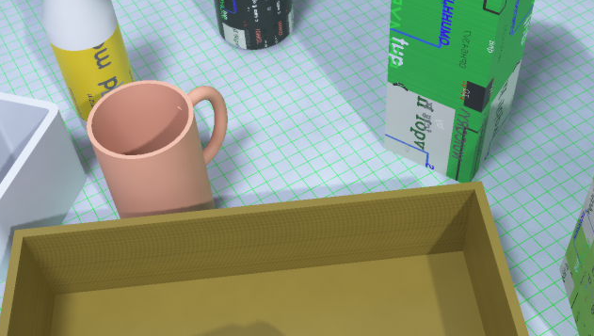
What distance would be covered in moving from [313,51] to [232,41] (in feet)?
0.238

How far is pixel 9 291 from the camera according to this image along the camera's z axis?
1.578 ft

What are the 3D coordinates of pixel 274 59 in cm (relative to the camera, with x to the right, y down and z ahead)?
(-2.0, -9.6, 70.5)

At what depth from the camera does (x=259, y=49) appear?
713 millimetres

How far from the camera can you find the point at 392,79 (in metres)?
0.570

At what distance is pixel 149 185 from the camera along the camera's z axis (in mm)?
521

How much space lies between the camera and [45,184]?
57.0 centimetres

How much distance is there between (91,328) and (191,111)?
0.163 metres

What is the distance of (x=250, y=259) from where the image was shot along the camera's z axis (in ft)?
1.802

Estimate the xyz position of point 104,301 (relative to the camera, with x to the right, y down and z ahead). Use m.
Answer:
(-0.133, 0.092, 0.556)

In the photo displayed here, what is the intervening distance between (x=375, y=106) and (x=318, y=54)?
0.081m

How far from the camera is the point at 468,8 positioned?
48.5 centimetres

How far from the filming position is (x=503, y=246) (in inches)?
22.45

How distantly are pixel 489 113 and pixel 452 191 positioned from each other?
0.086 metres
